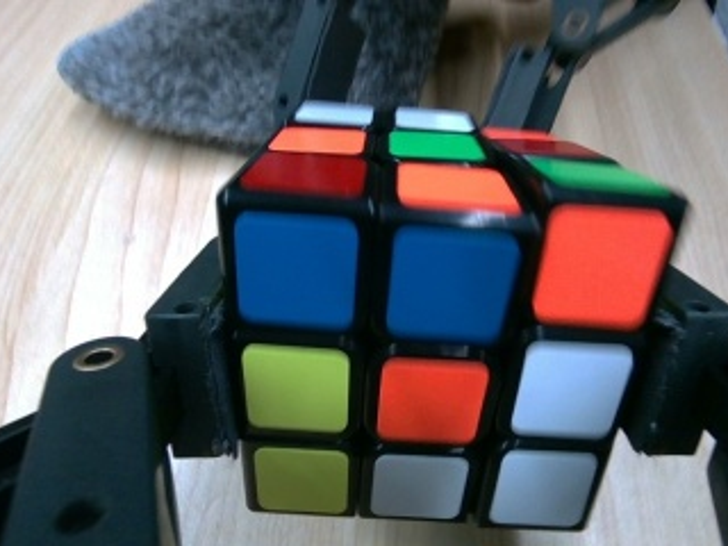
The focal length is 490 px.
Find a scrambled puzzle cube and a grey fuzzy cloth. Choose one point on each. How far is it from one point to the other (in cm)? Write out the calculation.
Scrambled puzzle cube: at (447, 249), depth: about 6.1 cm
Grey fuzzy cloth: at (176, 69), depth: about 17.9 cm
Gap across the image: about 10.9 cm
Depth gap = 17.9 - 6.1 = 11.8 cm
Distance = sqrt(gap across the image^2 + depth gap^2) = sqrt(10.9^2 + 11.8^2) = 16.1 cm
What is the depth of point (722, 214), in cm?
16.7
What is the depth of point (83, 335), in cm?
15.1
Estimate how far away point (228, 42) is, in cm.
18.0
